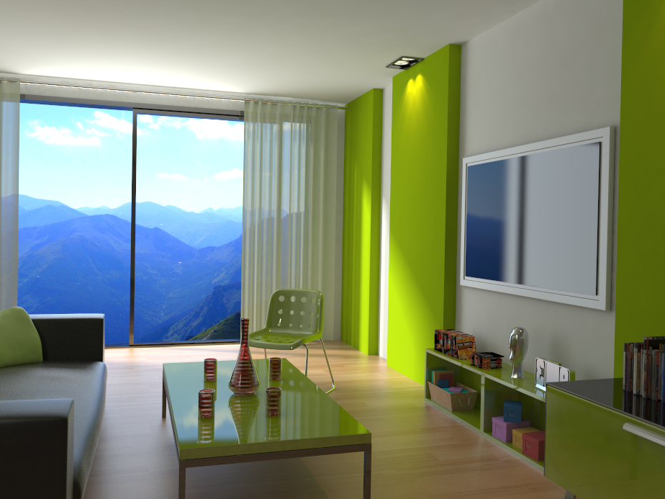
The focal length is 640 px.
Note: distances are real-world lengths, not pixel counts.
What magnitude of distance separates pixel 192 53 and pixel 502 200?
2771mm

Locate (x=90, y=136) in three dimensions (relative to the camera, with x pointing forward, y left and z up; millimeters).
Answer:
(12070, 4561, 2130)

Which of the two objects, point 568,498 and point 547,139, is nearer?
point 568,498

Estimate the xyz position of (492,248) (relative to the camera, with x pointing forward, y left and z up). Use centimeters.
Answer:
(426, -107, 0)

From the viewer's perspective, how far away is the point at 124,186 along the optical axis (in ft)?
40.5

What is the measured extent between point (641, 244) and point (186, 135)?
10875mm

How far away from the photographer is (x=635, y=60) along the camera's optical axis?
9.63ft

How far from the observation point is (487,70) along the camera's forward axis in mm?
4393

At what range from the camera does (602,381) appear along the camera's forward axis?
2787 millimetres

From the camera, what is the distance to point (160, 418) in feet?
13.5

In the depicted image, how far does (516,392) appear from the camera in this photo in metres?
3.93

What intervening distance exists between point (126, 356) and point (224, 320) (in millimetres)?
6782

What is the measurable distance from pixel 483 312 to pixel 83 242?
959cm

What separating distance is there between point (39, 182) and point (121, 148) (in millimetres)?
1586

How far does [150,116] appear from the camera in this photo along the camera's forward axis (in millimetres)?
12445

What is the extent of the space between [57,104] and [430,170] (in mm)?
3866

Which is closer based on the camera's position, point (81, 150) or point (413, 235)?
point (413, 235)

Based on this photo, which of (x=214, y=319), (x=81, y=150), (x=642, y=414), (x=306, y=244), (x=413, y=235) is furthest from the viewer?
(x=214, y=319)

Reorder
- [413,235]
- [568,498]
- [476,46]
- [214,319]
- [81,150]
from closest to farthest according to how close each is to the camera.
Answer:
[568,498], [476,46], [413,235], [81,150], [214,319]

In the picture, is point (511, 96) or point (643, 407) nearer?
point (643, 407)

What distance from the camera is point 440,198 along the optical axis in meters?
4.85

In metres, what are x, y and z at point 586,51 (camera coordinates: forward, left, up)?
(3.41, -1.38, 1.07)

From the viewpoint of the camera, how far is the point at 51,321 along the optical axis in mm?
4142
